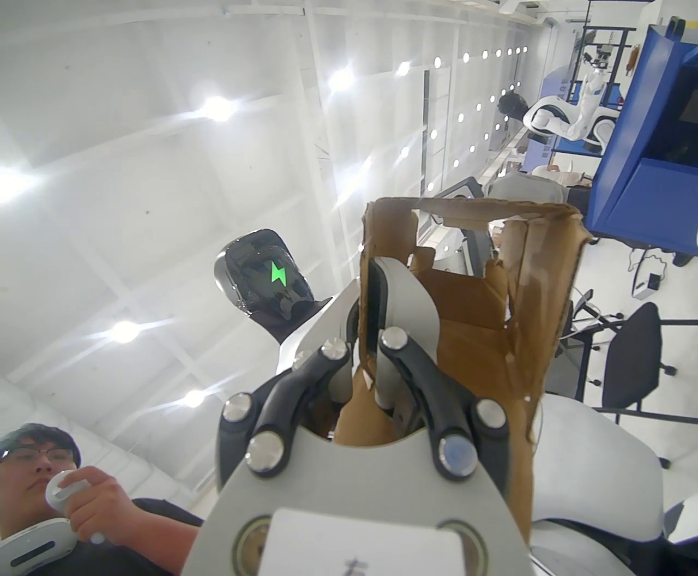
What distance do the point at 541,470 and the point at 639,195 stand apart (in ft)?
3.27

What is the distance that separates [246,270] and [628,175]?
1.30 meters

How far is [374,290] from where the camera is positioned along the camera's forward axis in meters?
0.12

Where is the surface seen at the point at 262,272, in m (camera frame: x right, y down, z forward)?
(-0.213, -0.001, 0.565)

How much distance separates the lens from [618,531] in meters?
0.30

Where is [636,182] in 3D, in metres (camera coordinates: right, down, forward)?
(0.914, -0.299, 0.833)

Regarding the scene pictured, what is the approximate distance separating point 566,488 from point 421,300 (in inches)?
18.17

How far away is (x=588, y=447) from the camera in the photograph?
377mm

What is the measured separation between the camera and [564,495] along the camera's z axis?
340 millimetres

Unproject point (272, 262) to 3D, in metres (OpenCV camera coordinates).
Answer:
(-0.197, -0.023, 0.586)

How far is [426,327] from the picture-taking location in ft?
0.33

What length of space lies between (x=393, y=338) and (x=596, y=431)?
1.737 ft

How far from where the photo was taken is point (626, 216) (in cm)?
93.2

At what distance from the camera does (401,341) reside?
87 millimetres

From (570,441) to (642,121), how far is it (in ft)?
3.48

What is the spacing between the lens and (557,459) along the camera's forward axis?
14.56 inches

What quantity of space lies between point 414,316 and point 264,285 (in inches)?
20.28

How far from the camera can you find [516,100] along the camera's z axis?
222.7 cm
